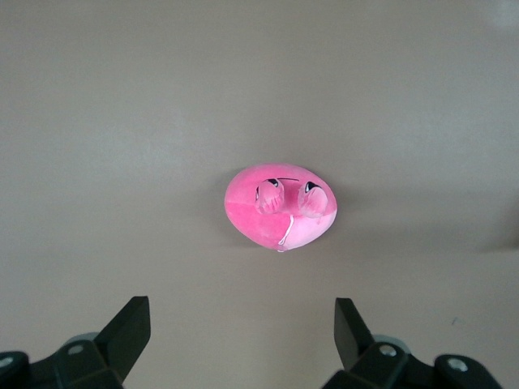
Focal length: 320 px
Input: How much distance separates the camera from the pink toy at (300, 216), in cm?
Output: 48.1
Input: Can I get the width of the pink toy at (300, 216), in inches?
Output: 7.2
